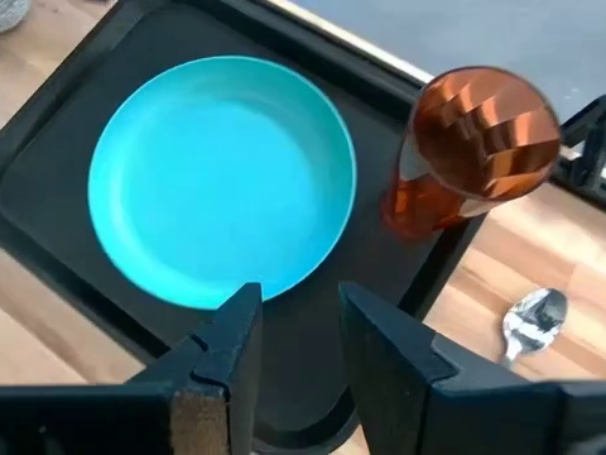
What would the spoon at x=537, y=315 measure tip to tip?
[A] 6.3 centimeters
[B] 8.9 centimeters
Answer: A
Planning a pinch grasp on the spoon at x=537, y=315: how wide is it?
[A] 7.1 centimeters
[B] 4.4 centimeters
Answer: B
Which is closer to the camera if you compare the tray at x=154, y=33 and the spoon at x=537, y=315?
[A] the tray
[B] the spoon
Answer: B
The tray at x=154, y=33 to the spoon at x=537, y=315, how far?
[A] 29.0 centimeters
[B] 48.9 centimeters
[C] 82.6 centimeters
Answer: B
